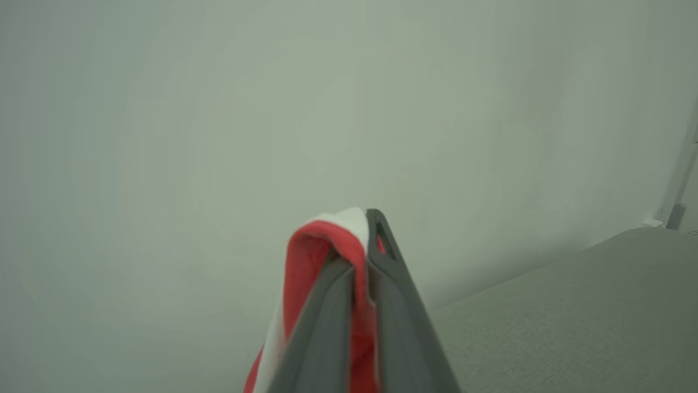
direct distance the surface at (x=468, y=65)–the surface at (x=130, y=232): 44.7 centimeters.
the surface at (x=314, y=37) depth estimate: 29.2 centimeters.
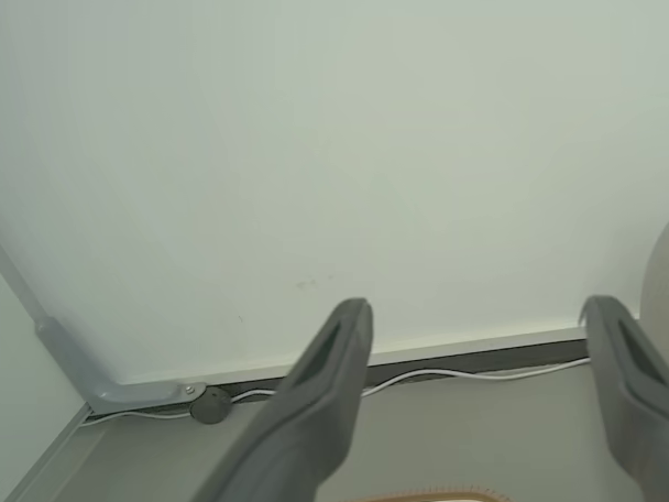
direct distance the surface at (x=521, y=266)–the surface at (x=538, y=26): 29.9 centimeters.
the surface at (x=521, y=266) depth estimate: 69.5 centimeters.
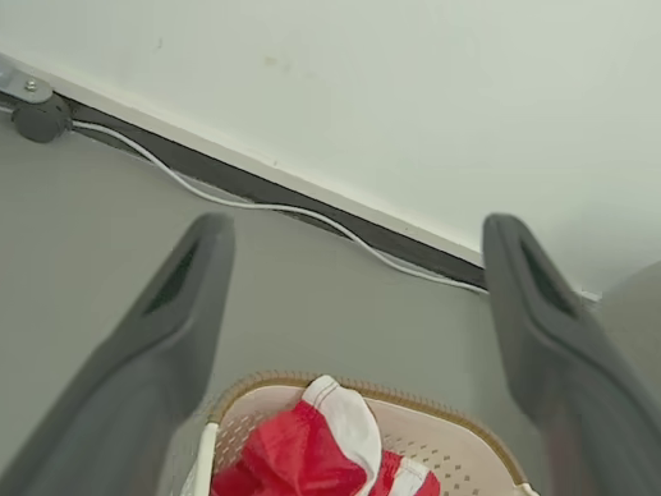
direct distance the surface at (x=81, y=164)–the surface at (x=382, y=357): 39.8 centimeters.
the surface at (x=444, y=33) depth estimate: 62.2 centimeters.
